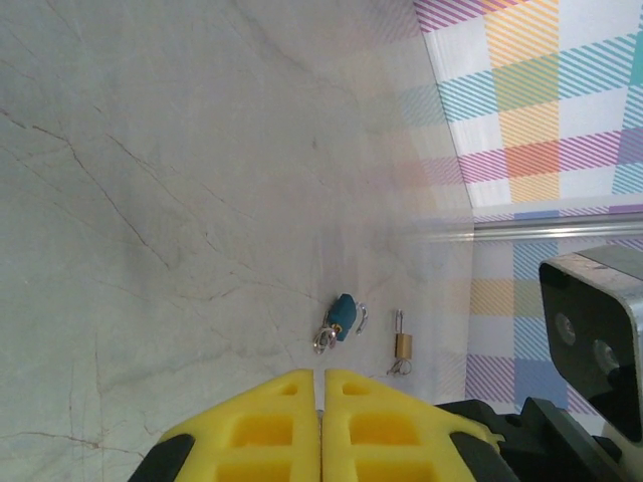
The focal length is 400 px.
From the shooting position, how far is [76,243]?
0.429 ft

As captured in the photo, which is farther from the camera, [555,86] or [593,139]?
[593,139]

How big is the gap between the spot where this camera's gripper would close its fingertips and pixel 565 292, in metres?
0.077

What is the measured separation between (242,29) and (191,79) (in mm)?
54

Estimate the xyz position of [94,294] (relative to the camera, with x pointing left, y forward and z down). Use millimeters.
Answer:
(76, 135, 18)

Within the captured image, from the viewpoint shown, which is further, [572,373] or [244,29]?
[244,29]

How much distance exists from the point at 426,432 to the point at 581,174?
84.2cm

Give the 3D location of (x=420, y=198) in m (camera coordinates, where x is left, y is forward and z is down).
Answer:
(-0.133, 0.500, -0.056)

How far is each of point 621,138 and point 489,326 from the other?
1.380 ft

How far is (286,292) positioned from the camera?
23.6cm

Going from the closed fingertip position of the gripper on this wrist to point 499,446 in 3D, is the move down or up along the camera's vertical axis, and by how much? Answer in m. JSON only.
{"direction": "down", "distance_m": 0.030}

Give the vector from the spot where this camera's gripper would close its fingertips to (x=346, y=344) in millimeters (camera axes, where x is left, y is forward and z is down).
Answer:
(-22, 208, 43)

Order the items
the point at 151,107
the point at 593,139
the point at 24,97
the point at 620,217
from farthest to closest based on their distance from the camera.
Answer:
the point at 620,217 → the point at 593,139 → the point at 151,107 → the point at 24,97

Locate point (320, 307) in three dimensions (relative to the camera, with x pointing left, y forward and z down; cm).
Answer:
(-0.4, 27.1, 4.5)

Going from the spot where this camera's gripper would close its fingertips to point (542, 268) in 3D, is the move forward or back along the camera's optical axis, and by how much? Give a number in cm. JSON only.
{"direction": "forward", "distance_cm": 3.1}

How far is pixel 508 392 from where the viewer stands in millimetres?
750

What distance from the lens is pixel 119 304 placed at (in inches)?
5.64

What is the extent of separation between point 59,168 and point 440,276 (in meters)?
0.526

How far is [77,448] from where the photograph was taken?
128mm

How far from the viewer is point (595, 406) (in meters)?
0.114

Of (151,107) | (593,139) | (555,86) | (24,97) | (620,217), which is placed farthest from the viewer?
(620,217)

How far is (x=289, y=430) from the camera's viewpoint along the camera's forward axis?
68 millimetres

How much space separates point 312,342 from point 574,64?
0.575 m

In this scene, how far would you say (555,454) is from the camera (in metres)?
0.126

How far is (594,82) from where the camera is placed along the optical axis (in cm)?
57.7

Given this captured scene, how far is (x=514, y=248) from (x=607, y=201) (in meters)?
0.197
